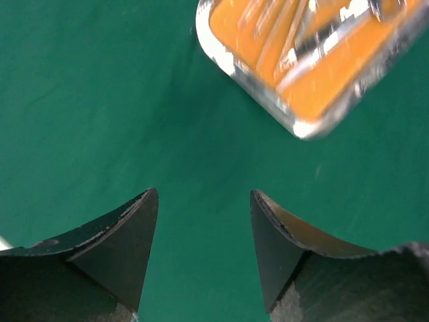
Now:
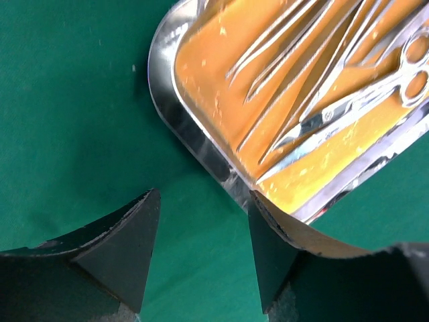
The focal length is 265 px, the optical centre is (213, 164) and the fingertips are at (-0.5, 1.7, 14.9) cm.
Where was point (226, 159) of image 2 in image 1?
[252, 75]
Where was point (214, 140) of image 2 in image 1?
[241, 64]
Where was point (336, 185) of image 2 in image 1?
[346, 93]
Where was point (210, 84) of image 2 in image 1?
[231, 32]
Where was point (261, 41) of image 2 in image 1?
[253, 0]
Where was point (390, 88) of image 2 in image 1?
[366, 10]
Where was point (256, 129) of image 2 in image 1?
[266, 53]
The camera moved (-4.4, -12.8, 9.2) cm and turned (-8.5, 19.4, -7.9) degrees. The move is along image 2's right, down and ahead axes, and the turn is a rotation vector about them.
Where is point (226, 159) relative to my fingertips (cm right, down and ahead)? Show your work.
Match in image 1: (252, 75)
Lens distortion: small
Corrected for the turn = (252, 75) rotated by (8.5, -19.4, 7.9) degrees = (177, 29)
Parallax in y = 29 - 159 = -130 px
Pixels from centre = 29 - 164 = -135 px
Depth = (focal length × move down - pixels from centre × move ahead) / parallax = (265 × (-12.8) - (-135) × 9.2) / (-130) = (-3392 - (-1242)) / (-130) = -2150 / (-130) = 16.5 cm
Right of the camera = (x - centre x) × depth / focal length = (226 - 213) × 16.5 / 265 = 0.8 cm
Down from the camera = (y - centre y) × depth / focal length = (159 - 164) × 16.5 / 265 = -0.3 cm
Offset = (right, down, depth) - fingertips = (0.8, -0.3, 16.5) - (-0.5, 1.7, 14.9) = (1.3, -2.0, 1.6) cm
If I closed now, would that point be between the fingertips? no
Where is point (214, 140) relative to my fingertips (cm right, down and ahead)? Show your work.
Match in image 1: (241, 64)
Lens distortion: small
Corrected for the turn = (241, 64) rotated by (8.5, -19.4, 7.9) degrees = (167, 13)
Parallax in y = 13 - 140 = -127 px
Pixels from centre = 13 - 164 = -151 px
Depth = (focal length × move down - pixels from centre × move ahead) / parallax = (265 × (-12.8) - (-151) × 9.2) / (-127) = (-3392 - (-1389.2)) / (-127) = -2002.8 / (-127) = 15.8 cm
Right of the camera = (x - centre x) × depth / focal length = (214 - 213) × 15.8 / 265 = 0.1 cm
Down from the camera = (y - centre y) × depth / focal length = (140 - 164) × 15.8 / 265 = -1.4 cm
Offset = (right, down, depth) - fingertips = (0.1, -1.4, 15.8) - (-0.5, 1.7, 14.9) = (0.6, -3.1, 0.9) cm
If I closed now, would that point be between the fingertips? no
